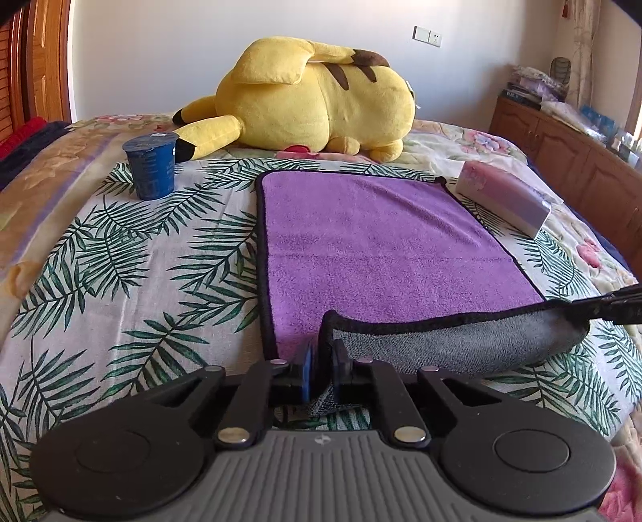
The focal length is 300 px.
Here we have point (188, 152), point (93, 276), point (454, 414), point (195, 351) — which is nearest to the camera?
point (454, 414)

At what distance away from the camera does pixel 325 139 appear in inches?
19.80

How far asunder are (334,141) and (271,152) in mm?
127

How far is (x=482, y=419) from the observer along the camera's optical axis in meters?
0.061

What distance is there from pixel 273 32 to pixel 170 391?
1573 millimetres

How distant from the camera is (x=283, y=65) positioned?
389mm

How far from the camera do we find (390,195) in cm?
35.9

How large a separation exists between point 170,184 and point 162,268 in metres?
0.140

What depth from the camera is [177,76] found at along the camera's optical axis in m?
1.104

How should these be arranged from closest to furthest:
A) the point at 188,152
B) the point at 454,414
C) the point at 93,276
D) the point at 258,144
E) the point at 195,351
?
the point at 454,414 < the point at 195,351 < the point at 93,276 < the point at 188,152 < the point at 258,144

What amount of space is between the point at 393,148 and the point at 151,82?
1.363 meters

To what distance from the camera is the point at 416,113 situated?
4.789ft

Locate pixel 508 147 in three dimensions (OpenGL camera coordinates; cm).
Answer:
(64.6, 45.7, -82.4)

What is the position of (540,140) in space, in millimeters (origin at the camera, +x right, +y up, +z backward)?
(1161, 741, -1162)

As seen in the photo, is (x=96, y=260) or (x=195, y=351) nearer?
(x=195, y=351)

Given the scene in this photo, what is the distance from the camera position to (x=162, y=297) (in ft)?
0.644

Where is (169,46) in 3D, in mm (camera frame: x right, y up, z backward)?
(-755, 1134, -977)

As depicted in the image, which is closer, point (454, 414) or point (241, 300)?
point (454, 414)

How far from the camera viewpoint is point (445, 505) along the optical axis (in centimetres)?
3.8

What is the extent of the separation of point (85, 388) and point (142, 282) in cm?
9.7

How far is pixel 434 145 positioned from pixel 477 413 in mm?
790

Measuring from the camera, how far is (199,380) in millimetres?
86

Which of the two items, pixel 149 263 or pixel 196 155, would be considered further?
pixel 196 155
